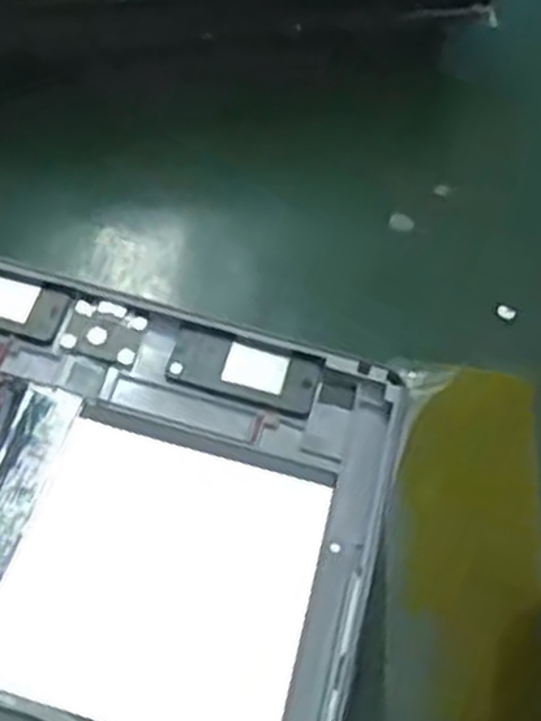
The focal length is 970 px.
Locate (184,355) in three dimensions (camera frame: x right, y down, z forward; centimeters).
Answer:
(-2.4, -0.1, 26.6)

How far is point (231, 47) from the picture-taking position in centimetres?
39.9

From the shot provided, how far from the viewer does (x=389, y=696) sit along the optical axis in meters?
0.273

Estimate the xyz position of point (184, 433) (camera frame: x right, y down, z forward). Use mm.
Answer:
(-23, 19, 250)

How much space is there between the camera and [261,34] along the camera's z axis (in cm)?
39.8

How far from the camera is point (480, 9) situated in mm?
425

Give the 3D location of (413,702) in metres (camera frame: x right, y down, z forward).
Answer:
(0.041, 0.099, 0.276)

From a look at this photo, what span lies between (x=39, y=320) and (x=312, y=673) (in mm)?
120

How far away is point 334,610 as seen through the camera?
225 millimetres

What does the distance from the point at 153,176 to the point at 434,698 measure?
0.248m

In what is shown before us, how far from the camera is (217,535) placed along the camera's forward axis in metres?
0.238

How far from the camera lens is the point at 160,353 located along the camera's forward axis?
0.869 feet

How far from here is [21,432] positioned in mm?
244

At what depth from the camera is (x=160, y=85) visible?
1.314 feet
